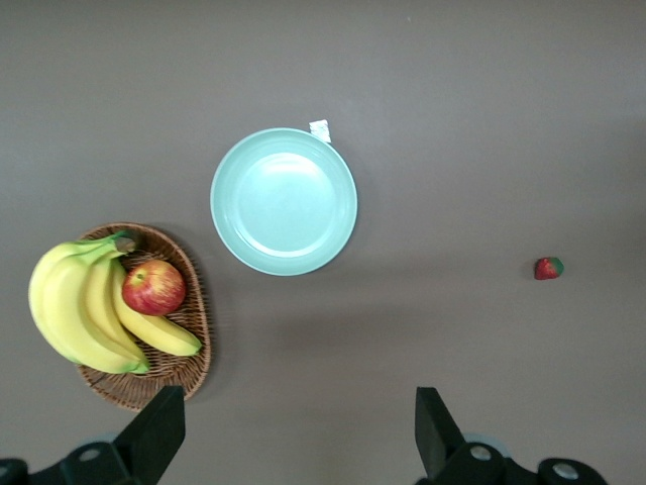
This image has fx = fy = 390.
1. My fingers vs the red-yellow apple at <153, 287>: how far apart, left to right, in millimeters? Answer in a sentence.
Compared with the fingertips, the red-yellow apple at <153, 287> sits off to the side by 213 mm left.
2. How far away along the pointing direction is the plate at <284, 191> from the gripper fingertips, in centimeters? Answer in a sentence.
Along the gripper's pointing direction, the plate at <284, 191> lies ahead of the fingertips by 39.0 cm.
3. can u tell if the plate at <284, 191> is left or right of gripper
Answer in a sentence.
To line up with the plate at <284, 191>, the gripper must shift left.
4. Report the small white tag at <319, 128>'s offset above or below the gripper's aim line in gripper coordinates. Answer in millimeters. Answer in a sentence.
In gripper coordinates, the vertical correction needed to align with the small white tag at <319, 128> is 190 mm up.
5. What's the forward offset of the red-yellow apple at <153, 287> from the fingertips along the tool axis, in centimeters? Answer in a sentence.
Along where the gripper points, the separation between its tips and the red-yellow apple at <153, 287> is 33.9 cm.
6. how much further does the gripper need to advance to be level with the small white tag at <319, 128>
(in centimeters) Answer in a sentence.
The axial distance from the jaws to the small white tag at <319, 128> is 38.9 cm.
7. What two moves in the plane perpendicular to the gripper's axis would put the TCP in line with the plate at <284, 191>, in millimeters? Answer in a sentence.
The alignment correction needed for the plate at <284, 191> in the gripper frame is 49 mm left and 105 mm up.
